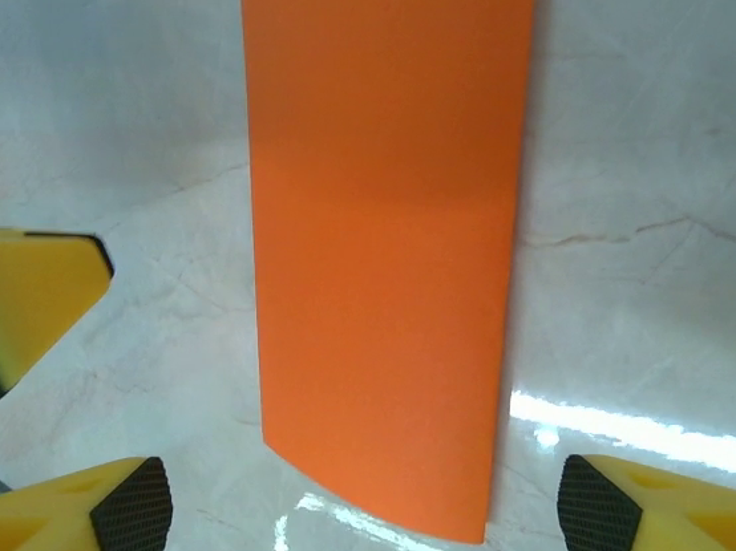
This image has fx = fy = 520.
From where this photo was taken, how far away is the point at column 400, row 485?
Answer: 16.7 cm
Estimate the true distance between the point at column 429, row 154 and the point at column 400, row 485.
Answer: 10.4 cm
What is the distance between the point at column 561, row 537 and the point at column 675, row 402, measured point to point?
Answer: 5.4 cm
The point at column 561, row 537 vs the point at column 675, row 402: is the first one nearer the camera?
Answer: no
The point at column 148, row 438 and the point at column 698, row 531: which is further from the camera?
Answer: the point at column 148, row 438
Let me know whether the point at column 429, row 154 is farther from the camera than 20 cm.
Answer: no
